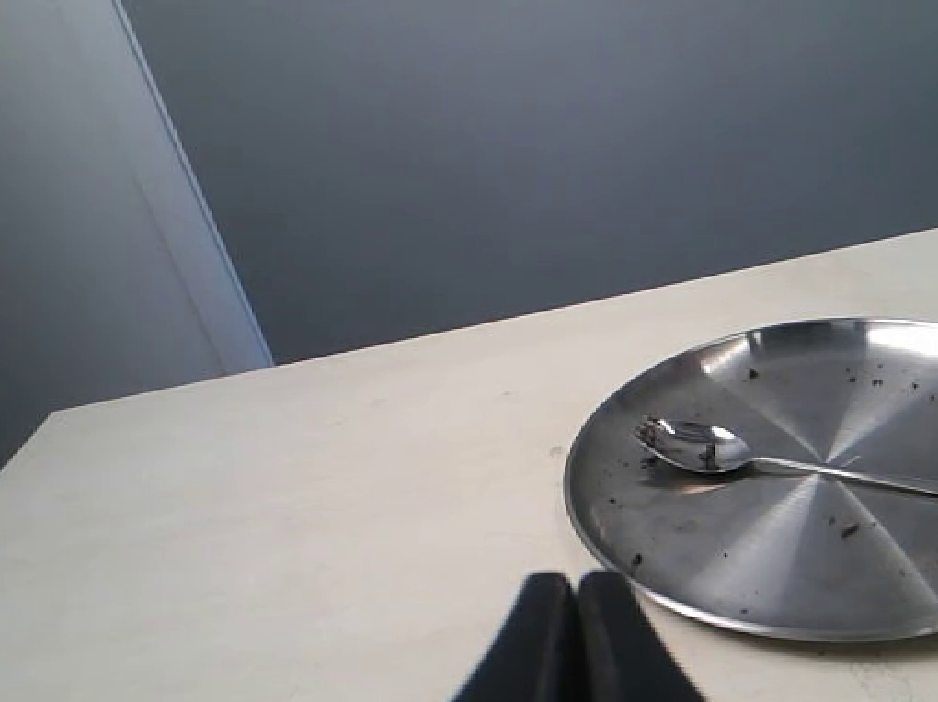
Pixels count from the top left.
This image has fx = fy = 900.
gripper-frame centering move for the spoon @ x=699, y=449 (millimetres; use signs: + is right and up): [72, -124]
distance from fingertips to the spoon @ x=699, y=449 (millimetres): 374
